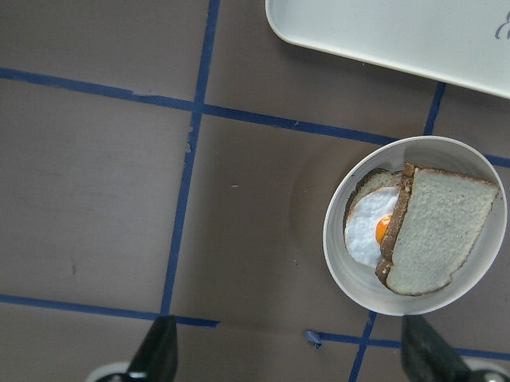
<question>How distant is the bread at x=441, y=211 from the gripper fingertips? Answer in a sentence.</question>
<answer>Measured at the fingertips, my distance to the bread at x=441, y=211 is 0.274m.</answer>
